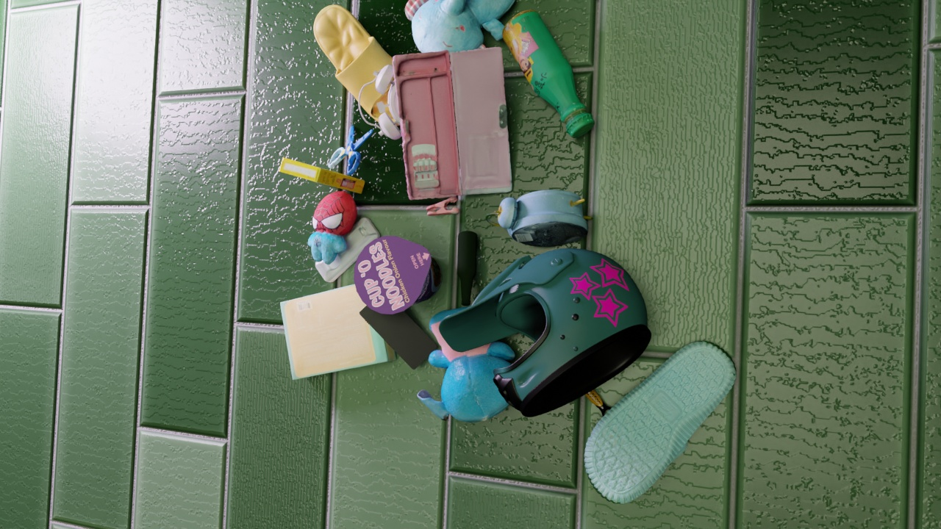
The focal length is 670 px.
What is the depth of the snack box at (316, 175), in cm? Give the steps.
Edge pixels: (280, 164), (363, 187)
Real size across the view ≈ 14.6 cm
Size in pixels = √((363 - 280)² + (187 - 164)²) = 86 px
Distance from the camera = focal length × real size / size in pixels = 670 × 14.6 / 86 = 113.7 cm
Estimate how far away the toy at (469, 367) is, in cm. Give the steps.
Edge pixels: (466, 308), (466, 422)
Real size across the view ≈ 18.1 cm
Size in pixels = 422 - 308 = 114 px
Distance from the camera = focal length × real size / size in pixels = 670 × 18.1 / 114 = 106.4 cm
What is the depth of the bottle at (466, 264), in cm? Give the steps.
Edge pixels: (468, 230), (465, 306)
Real size across the view ≈ 12.3 cm
Size in pixels = √((468 - 465)² + (306 - 230)²) = 76 px
Distance from the camera = focal length × real size / size in pixels = 670 × 12.3 / 76 = 108.4 cm
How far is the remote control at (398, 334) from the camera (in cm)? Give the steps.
Edge pixels: (365, 306), (422, 364)
Real size across the view ≈ 13.7 cm
Size in pixels = √((422 - 365)² + (364 - 306)²) = 81 px
Distance from the camera = focal length × real size / size in pixels = 670 × 13.7 / 81 = 113.3 cm
